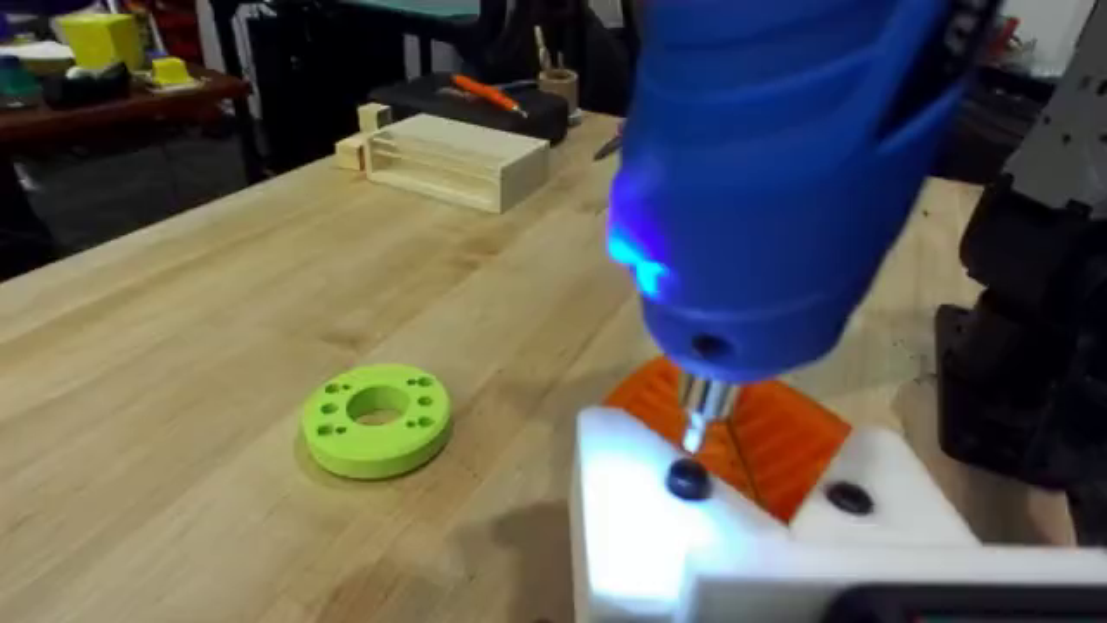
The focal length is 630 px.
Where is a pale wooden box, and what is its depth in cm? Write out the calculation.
Pixel: (478, 166)
Endpoints: (366, 142), (544, 182)
Size in pixels = √((544 - 366)² + (182 - 142)²) = 182 px
Real size ≈ 21.1 cm
Depth = focal length · real size / size in pixels = 630 · 21.1 / 182 = 73.0 cm
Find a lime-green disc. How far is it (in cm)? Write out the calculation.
Pixel: (374, 423)
Endpoints: (301, 422), (450, 422)
Size in pixels = 450 - 301 = 149 px
Real size ≈ 8.7 cm
Depth = focal length · real size / size in pixels = 630 · 8.7 / 149 = 36.8 cm
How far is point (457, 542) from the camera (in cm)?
33.1
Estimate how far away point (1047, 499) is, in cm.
37.9
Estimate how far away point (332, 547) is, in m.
0.32
